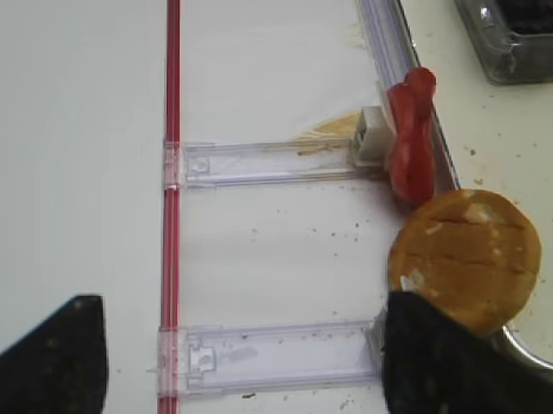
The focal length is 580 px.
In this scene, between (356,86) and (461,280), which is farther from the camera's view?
(356,86)

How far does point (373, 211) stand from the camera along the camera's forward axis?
0.389 m

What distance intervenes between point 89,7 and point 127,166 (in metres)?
0.178

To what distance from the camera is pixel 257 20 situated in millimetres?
488

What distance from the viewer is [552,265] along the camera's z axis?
14.60 inches

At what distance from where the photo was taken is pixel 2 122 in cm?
41.9

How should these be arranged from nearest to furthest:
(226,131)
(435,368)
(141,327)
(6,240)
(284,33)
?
(435,368)
(141,327)
(6,240)
(226,131)
(284,33)

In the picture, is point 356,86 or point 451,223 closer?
point 451,223

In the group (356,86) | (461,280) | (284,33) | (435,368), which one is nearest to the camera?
(435,368)

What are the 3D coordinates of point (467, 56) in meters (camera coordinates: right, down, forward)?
(0.151, -0.120, 0.470)

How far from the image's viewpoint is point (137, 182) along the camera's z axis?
1.295 ft

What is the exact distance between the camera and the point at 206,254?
36.7cm

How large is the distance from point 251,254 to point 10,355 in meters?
0.281

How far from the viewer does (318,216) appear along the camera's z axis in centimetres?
38.5

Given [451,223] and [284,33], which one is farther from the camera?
[284,33]

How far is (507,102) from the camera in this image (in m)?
0.444

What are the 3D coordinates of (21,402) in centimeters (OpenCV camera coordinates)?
(-3.4, 2.7, 7.7)

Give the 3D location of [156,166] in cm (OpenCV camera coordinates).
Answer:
(-8.4, -2.8, 40.2)

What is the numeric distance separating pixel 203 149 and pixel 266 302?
12.5 cm

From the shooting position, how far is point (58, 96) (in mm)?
435

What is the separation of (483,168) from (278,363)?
0.654 ft

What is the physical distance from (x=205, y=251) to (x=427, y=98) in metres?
0.168
